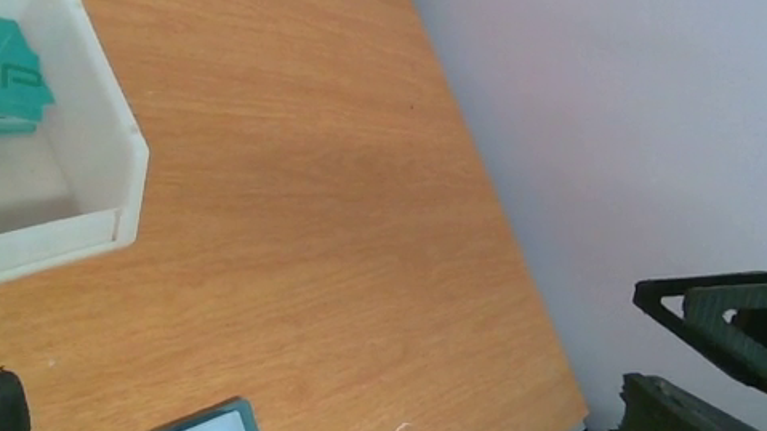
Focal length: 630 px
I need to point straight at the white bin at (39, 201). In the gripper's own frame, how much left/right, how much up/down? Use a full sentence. The gripper should go 0.178 m to the left and 0.110 m down.
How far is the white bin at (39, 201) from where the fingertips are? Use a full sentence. The gap between the jaw tips and the white bin at (39, 201) is about 0.347 m.
